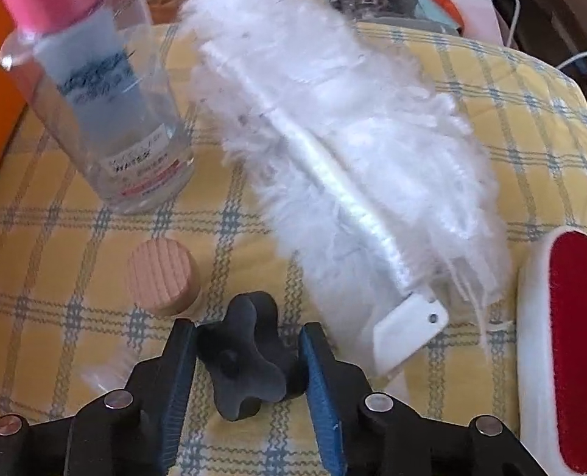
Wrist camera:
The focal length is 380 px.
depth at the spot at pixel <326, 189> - 0.12 metres
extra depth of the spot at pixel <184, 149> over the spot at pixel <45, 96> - 0.06 metres
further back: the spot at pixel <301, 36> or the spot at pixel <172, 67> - The spot at pixel <172, 67>
